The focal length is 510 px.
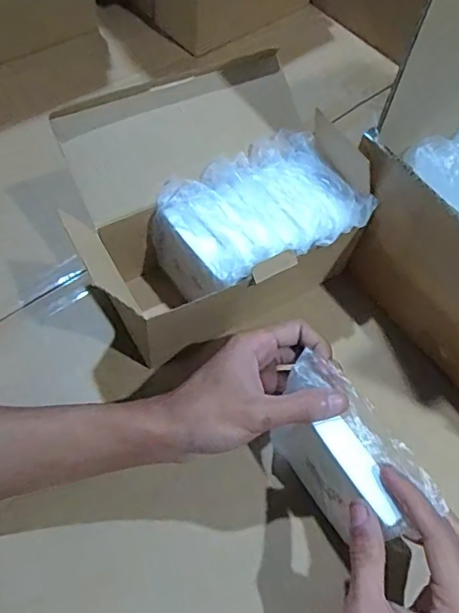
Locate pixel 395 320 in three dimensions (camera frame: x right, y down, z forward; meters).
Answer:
(0.158, 0.012, 0.493)

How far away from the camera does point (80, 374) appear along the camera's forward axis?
0.445 metres

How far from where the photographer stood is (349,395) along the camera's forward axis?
13.92 inches

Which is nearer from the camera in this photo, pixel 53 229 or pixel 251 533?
pixel 251 533

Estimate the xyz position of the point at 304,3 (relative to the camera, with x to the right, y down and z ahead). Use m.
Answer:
(0.107, -0.431, 0.698)

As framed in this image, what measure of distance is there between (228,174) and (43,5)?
368 mm

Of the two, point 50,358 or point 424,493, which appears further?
point 50,358

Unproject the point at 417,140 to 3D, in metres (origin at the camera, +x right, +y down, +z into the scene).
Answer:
(0.164, -0.146, 0.440)

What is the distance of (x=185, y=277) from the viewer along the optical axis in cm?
44.1

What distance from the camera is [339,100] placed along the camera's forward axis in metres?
0.631

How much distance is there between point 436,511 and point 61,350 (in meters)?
0.311

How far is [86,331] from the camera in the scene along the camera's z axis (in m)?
0.456

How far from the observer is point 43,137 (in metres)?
0.546

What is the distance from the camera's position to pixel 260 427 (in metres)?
0.341

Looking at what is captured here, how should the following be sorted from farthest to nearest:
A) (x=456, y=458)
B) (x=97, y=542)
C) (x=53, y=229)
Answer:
1. (x=53, y=229)
2. (x=456, y=458)
3. (x=97, y=542)

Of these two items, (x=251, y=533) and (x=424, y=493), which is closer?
(x=424, y=493)

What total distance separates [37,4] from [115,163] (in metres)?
0.321

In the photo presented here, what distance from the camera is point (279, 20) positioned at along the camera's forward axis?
695mm

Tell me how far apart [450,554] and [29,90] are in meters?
0.653

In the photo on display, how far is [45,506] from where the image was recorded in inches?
15.36

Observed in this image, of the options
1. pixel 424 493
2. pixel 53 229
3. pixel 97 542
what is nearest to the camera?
pixel 424 493

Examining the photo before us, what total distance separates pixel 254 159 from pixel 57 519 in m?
0.320

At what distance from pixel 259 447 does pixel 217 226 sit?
0.180 m
